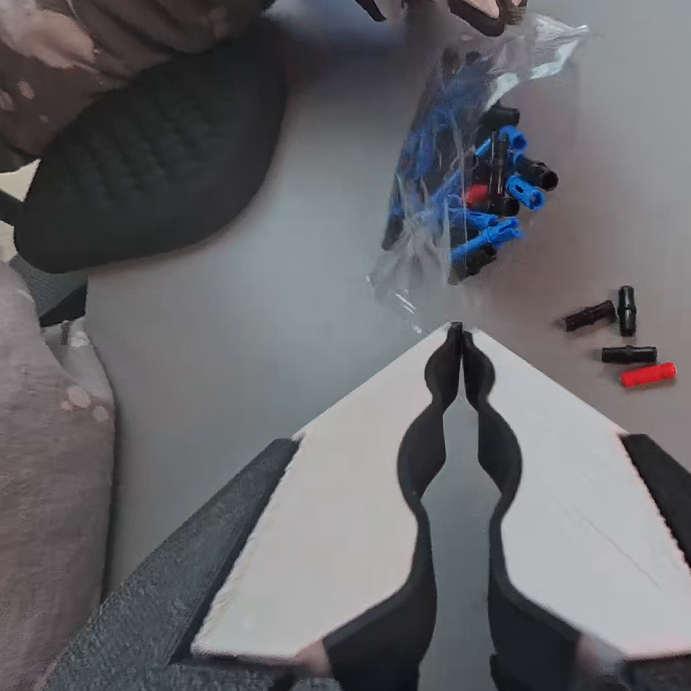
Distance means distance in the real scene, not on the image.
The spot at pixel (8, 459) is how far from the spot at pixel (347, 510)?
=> 7.6 inches
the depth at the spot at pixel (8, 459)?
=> 9.2 inches
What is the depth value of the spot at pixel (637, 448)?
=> 3.3 inches
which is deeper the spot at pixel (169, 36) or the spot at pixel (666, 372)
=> the spot at pixel (169, 36)
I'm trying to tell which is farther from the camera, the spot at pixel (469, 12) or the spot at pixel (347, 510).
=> the spot at pixel (469, 12)
